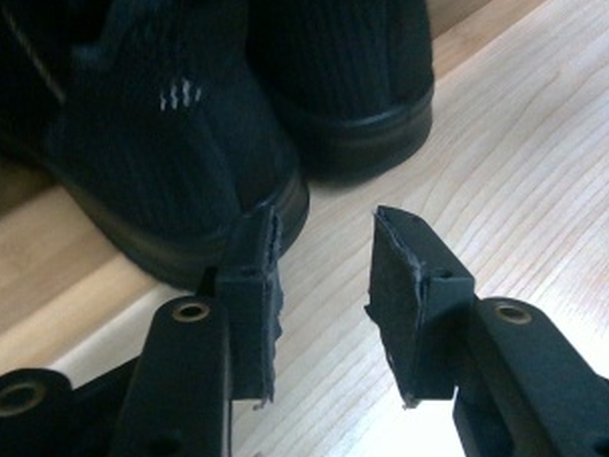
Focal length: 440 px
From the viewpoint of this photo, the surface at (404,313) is 8.5 cm away.
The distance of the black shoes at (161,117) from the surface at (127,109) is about 1.2 cm.
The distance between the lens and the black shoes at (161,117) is 13.4 cm.
